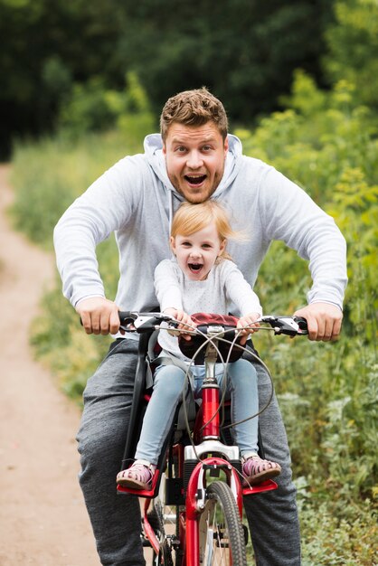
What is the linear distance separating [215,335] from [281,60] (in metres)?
22.9

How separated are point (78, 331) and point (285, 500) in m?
5.43

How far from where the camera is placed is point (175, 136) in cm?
343

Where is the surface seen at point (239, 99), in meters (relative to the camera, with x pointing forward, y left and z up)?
(25.89, -1.47, 5.41)

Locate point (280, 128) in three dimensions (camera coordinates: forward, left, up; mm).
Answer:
(8781, -915, 1537)

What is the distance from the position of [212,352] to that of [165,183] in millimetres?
876

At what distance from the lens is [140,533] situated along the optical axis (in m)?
3.62

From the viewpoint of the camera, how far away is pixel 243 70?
2527 cm

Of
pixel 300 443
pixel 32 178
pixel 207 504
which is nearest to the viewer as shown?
pixel 207 504

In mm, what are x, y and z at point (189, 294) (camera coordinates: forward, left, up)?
(3305, -2, -42)

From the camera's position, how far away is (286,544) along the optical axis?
344 cm

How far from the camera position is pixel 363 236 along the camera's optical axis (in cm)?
595

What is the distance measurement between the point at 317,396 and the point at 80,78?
37710mm

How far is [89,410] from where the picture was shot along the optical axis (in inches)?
137

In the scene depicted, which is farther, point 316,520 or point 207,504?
point 316,520

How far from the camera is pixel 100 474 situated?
11.2ft

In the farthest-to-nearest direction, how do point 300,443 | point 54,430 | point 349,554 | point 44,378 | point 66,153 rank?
point 66,153 → point 44,378 → point 54,430 → point 300,443 → point 349,554

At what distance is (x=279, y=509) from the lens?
11.2 ft

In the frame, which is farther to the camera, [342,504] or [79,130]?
[79,130]

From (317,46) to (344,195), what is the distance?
19.3 meters

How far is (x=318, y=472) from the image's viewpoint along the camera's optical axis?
498 cm

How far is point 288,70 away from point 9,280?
48.9 ft
